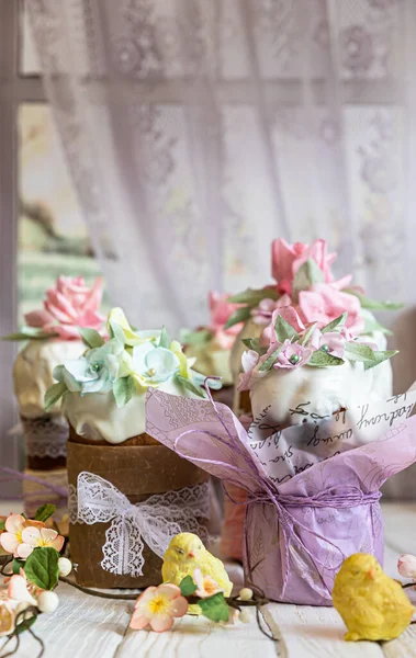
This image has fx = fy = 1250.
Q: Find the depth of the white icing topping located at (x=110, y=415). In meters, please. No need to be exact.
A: 0.75 meters from the camera.
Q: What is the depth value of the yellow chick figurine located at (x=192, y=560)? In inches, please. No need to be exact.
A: About 27 inches from the camera.
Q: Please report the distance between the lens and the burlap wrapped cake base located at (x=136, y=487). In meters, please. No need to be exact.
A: Its depth is about 0.75 meters.
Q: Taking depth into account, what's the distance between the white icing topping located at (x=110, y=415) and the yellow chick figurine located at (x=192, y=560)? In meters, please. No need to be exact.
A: Approximately 0.11 meters.
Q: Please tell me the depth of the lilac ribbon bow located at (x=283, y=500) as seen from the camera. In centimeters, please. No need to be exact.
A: Around 71 centimeters.
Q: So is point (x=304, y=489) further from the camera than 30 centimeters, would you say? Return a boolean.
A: true
